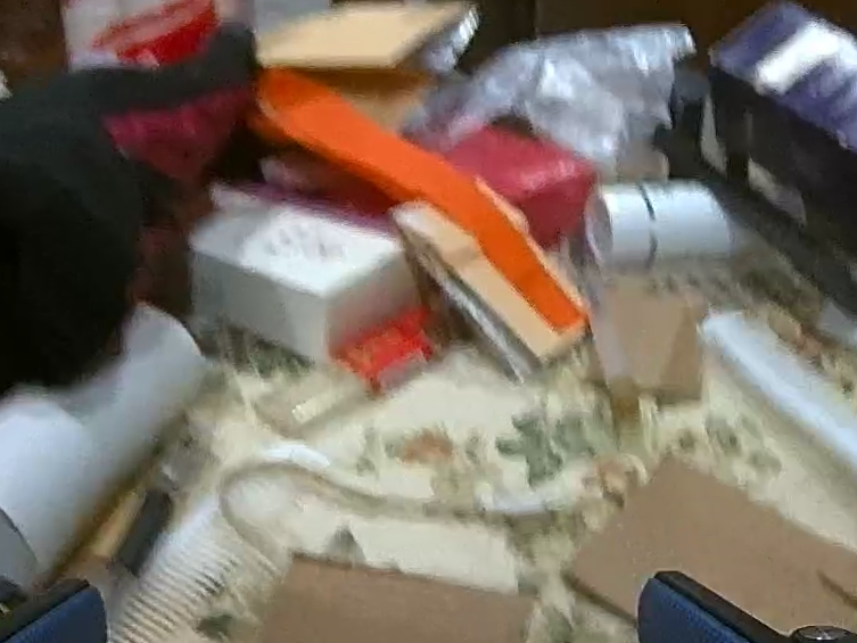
1. Give the pixel coordinates of an orange strap.
(x=421, y=176)
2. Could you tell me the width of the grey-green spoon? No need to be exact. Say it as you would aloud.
not in frame
3. Where in the image can you see a white roll?
(x=69, y=439)
